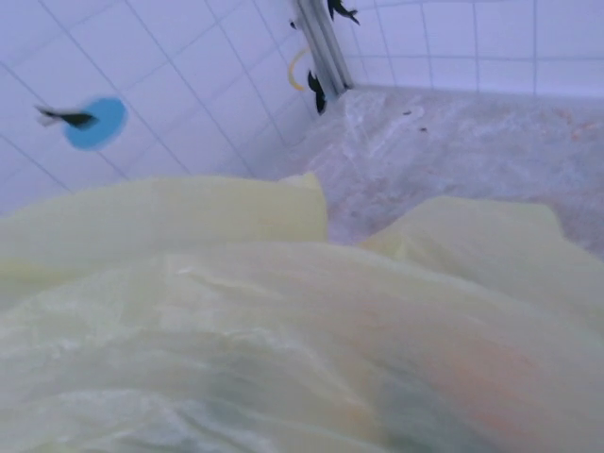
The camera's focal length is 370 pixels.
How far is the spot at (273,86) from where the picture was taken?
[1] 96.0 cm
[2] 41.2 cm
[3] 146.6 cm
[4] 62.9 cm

4

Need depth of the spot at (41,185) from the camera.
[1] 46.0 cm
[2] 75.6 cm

1

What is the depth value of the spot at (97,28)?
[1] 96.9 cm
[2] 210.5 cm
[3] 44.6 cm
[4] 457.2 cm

3

